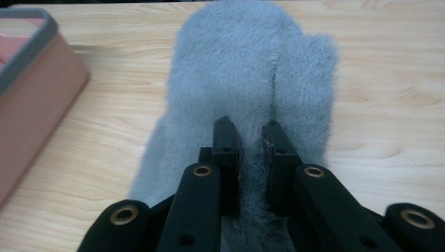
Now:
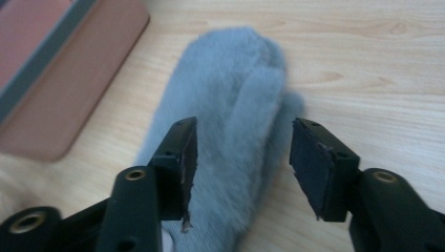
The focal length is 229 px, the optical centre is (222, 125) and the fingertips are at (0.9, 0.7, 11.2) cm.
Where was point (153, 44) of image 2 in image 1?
[94, 104]
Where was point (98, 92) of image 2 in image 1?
[28, 157]
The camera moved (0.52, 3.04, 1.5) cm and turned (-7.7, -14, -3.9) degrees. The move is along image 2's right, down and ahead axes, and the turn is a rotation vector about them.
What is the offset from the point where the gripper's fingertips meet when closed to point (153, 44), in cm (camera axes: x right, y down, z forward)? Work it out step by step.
In image 1: (94, 104)
Lens distortion: small
Corrected for the turn = (94, 104) rotated by (7.7, 14, 3.9) degrees = (160, 70)
Parallax in y = 70 - 44 = 26 px
Pixels from centre = 70 - 125 = -55 px
Depth = (focal length * move down - pixels from centre * move ahead) / parallax = (229 * 3.04 - (-55) * 1.5) / 26 = (696.16 - (-82.5)) / 26 = 778.66 / 26 = 29.9 cm
Right of the camera = (x - centre x) * depth / focal length = (153 - 222) * 29.9 / 229 = -9.0 cm
Down from the camera = (y - centre y) * depth / focal length = (44 - 125) * 29.9 / 229 = -10.6 cm
From the fingertips = (right, down, depth) - fingertips = (-9.0, -10.6, 29.9) - (0.9, 0.7, 11.2) = (-9.9, -11.3, 18.7) cm
If I closed now, would that point be between the fingertips? no
